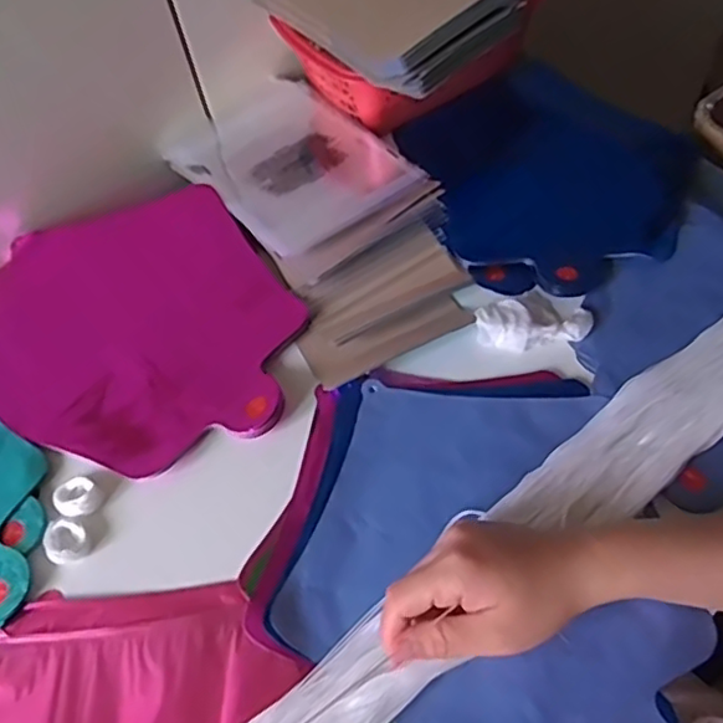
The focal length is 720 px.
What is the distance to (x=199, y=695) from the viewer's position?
0.394 meters

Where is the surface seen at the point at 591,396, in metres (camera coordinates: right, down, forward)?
(0.153, 0.024, 0.472)

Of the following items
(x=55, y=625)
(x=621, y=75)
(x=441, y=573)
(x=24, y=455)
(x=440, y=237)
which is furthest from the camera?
(x=621, y=75)

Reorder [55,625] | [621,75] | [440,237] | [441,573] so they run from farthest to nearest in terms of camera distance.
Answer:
[621,75]
[440,237]
[55,625]
[441,573]

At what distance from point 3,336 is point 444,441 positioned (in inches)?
12.72

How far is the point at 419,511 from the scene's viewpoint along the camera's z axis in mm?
439

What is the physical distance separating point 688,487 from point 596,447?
0.061 meters

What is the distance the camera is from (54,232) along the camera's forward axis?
1.897 ft

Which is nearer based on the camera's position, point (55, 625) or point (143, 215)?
point (55, 625)

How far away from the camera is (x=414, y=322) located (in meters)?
0.505

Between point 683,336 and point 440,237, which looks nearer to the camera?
point 683,336

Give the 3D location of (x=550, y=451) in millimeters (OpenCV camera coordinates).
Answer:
(120, 57, 452)

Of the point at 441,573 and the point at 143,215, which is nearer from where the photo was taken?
the point at 441,573

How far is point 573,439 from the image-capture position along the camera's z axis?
0.445 metres

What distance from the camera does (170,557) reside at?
17.48 inches

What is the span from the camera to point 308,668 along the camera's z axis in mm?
398

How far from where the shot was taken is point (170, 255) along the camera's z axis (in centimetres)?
55.3

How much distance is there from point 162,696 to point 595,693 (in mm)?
233

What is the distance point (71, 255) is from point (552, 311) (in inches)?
14.17

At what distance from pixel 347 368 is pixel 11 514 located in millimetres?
226

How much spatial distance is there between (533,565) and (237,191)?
14.64 inches

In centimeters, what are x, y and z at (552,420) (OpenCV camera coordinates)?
(12.4, 3.9, 46.5)

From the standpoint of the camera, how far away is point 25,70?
634 millimetres
